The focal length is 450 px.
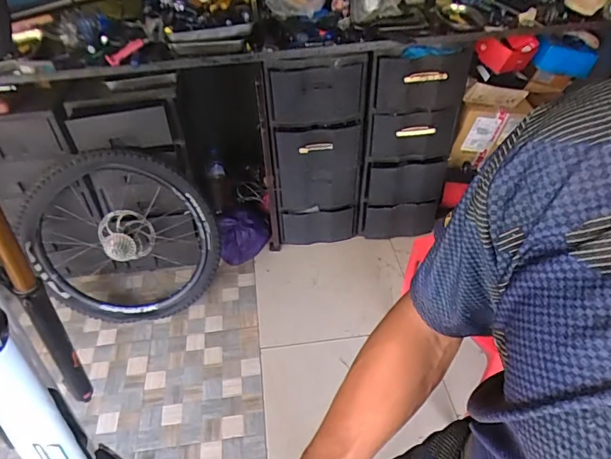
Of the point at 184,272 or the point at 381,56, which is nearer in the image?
the point at 381,56

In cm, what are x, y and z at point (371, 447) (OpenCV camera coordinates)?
(6.3, 20.8, 43.0)

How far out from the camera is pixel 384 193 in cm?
176.9

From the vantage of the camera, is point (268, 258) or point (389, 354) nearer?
point (389, 354)

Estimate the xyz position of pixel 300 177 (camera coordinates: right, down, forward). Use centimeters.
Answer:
(-1.9, -19.1, 165.3)

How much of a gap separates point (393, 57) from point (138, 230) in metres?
1.051

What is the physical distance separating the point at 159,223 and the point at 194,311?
36.7 centimetres

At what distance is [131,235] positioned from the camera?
1595 millimetres

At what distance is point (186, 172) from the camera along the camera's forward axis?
4.874ft

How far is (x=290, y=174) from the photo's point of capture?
162.8 centimetres

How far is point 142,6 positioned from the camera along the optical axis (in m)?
1.483

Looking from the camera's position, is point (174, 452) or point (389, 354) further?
point (174, 452)

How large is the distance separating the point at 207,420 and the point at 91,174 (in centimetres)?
88.5

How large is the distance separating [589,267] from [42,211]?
1.627 meters

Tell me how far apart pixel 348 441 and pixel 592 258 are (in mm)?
301

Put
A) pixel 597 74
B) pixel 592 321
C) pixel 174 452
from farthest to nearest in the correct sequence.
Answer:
pixel 597 74 > pixel 174 452 > pixel 592 321

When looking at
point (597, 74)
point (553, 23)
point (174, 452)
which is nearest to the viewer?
point (174, 452)

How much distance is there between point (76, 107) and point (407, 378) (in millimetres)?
1352

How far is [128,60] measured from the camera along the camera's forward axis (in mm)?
1309

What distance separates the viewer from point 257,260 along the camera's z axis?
6.160 ft

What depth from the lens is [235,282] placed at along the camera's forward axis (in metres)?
1.811

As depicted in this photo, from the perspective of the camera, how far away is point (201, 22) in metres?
1.368

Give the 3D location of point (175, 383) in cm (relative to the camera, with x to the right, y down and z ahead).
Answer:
(-44.0, 52.1, 150.5)
